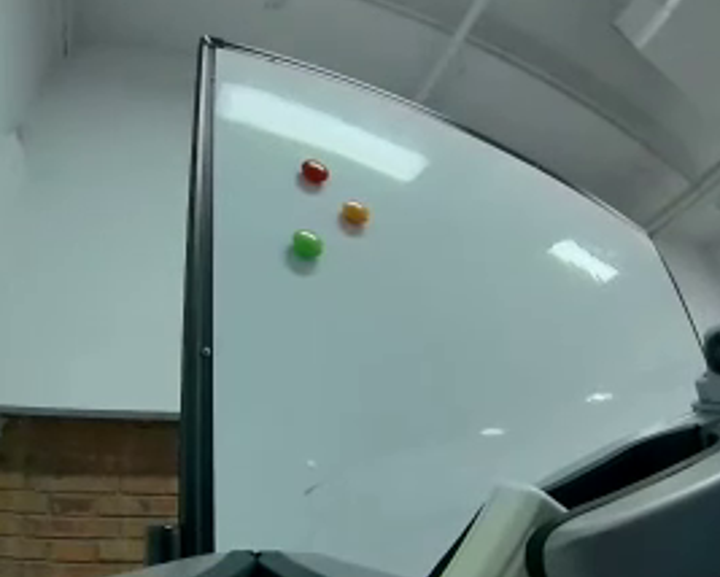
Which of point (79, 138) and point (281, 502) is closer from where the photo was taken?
point (281, 502)

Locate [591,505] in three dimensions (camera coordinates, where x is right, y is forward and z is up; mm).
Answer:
(75, 112, -63)

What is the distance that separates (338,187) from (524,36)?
231.4 centimetres

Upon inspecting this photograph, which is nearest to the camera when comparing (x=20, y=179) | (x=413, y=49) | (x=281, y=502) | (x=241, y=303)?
(x=281, y=502)

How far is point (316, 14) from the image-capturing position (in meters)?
1.730

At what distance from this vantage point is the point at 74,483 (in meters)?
0.740

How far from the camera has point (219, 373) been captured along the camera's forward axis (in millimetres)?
253

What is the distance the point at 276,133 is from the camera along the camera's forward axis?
16.92 inches

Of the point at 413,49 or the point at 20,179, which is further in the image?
the point at 413,49

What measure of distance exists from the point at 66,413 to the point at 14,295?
1.129 feet

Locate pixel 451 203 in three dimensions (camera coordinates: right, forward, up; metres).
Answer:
(0.116, 0.529, 0.107)

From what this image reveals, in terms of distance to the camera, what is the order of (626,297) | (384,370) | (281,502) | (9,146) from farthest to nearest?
(9,146), (626,297), (384,370), (281,502)

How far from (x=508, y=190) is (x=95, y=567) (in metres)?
1.137

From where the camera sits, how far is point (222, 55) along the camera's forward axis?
47.6cm

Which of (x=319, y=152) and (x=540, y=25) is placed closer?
(x=319, y=152)

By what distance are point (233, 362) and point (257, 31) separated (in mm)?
1941

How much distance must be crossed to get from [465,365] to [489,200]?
29.7 cm

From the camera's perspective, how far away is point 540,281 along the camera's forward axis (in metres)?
0.548

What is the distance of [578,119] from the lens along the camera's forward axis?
2512mm

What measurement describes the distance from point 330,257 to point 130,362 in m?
0.759

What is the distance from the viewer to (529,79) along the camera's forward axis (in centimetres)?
222.8

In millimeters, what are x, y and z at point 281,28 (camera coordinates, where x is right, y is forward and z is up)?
(-299, 1740, 1203)

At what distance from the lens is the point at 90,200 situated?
3.406 feet
